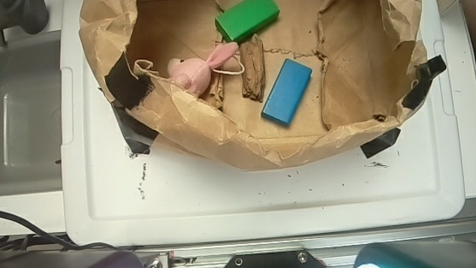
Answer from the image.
The maximum extent of the blue block is roughly 6.4 cm.
Of the sink and the blue block, the shallower in depth is the blue block.
The physical width of the blue block comes out to 3.0 cm.
